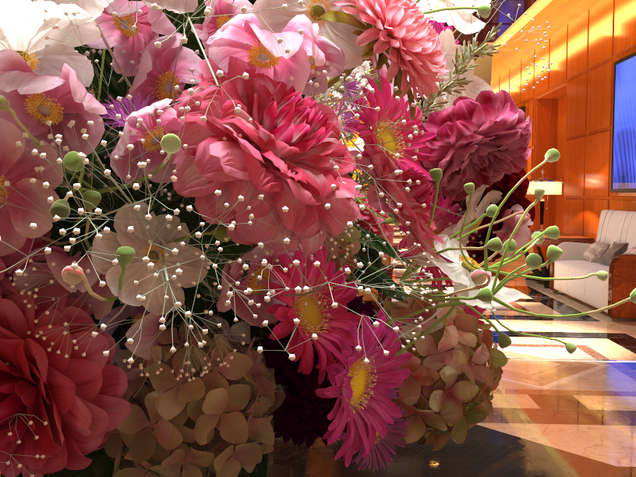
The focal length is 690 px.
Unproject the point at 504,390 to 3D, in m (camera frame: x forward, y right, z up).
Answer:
(1.15, 0.31, -0.25)

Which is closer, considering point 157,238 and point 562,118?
point 157,238

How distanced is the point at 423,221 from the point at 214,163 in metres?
0.19

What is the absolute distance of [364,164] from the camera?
44 cm

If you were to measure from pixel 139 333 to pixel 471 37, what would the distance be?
9853mm

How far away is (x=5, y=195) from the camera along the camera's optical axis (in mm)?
332

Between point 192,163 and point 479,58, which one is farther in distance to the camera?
point 479,58

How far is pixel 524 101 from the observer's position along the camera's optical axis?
458 inches

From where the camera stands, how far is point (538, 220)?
11.1 meters

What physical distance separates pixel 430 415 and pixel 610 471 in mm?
439

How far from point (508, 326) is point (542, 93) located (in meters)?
5.98

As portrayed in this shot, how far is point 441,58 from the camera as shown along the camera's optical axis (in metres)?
0.42

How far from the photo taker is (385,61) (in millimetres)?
432

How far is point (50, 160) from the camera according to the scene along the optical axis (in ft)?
1.12

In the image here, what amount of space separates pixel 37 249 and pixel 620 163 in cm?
792

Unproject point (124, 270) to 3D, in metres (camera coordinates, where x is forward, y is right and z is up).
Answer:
(0.33, -0.09, -0.02)

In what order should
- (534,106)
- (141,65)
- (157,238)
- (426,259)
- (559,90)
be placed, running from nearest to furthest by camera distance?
(157,238), (141,65), (426,259), (559,90), (534,106)

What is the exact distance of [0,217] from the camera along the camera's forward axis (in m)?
0.34

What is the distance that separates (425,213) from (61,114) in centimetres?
24

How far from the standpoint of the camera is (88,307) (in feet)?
1.36

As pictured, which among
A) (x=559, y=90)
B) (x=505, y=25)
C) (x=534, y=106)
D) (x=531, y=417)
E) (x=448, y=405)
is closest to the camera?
(x=448, y=405)

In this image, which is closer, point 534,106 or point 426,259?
point 426,259

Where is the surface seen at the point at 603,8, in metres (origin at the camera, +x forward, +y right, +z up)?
(8.07, 3.38, 2.72)
